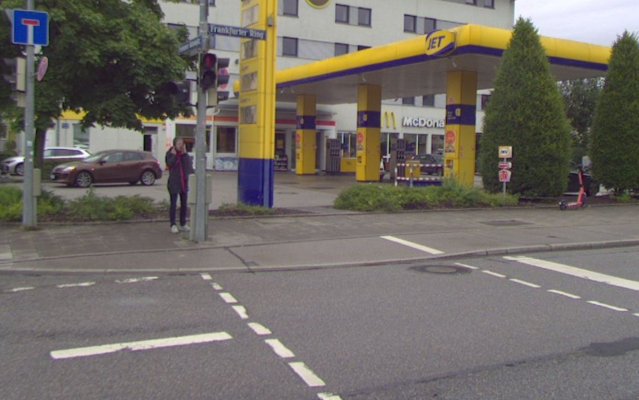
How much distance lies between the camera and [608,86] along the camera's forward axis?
874 inches

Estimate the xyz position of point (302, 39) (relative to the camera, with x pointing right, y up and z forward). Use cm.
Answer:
(-122, 1073, 4419)

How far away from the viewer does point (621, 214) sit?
17.0 metres

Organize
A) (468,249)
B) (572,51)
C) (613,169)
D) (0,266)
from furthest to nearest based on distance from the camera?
(572,51) → (613,169) → (468,249) → (0,266)

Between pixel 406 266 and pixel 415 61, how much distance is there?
16.0 m

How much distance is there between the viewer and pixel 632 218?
1624cm

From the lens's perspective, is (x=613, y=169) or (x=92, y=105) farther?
(x=613, y=169)

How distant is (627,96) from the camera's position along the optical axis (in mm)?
21440

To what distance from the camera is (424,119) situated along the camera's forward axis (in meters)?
49.8

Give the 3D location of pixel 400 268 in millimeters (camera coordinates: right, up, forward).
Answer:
(1155, -928, 9233)

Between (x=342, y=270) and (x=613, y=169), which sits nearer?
(x=342, y=270)

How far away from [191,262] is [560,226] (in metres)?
8.70

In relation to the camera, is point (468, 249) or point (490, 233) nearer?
point (468, 249)

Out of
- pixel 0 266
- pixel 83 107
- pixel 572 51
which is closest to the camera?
pixel 0 266

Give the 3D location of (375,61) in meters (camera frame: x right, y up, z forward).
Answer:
(2.27, 5.36, 25.78)

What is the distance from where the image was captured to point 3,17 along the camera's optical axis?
488 inches

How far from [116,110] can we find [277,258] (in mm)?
5328

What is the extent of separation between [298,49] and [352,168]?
33.7ft

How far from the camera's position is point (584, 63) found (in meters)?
23.6

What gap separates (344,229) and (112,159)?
1581 cm

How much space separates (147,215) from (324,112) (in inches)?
1290

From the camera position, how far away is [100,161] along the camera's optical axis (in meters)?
25.1

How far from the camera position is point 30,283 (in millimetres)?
7857
